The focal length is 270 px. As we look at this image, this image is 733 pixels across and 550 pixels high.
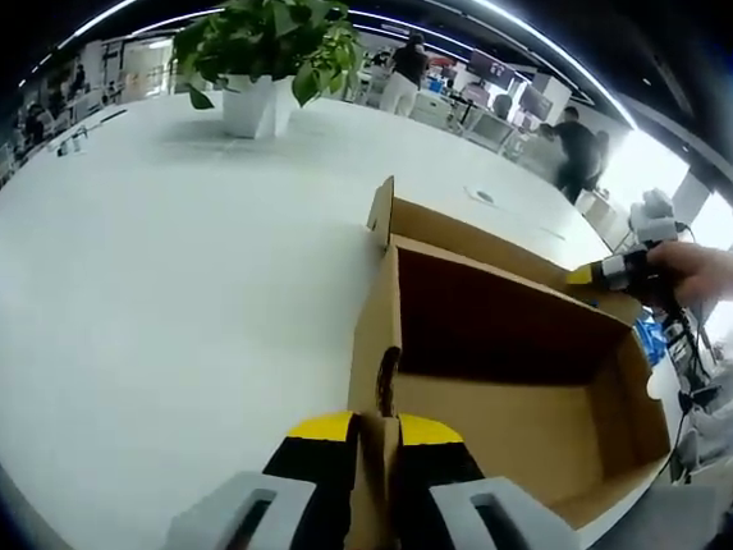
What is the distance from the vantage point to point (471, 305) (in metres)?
0.16

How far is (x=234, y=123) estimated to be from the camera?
1.312ft

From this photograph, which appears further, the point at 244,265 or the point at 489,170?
the point at 489,170

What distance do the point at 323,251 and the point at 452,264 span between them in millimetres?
148

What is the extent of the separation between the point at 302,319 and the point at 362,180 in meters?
0.26

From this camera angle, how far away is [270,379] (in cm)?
16.4

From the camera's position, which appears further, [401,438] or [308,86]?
[308,86]

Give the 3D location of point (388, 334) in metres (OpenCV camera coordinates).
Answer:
(0.009, 0.024, 0.105)

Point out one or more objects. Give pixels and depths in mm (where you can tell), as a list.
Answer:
- white table (146, 276): 184 mm
- shoe box (504, 340): 183 mm
- potted plant (267, 46)

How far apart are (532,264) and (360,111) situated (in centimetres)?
74.3

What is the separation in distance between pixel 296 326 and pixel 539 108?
383.8 cm

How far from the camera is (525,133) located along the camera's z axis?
2.59 metres

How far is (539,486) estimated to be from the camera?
127 mm

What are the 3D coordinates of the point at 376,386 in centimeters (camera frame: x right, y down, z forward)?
(0.4, 4.4, 10.0)

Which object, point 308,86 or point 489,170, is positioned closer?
point 308,86

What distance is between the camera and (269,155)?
1.278ft

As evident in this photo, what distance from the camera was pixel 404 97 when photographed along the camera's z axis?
7.246 feet

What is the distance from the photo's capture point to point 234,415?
0.456 ft
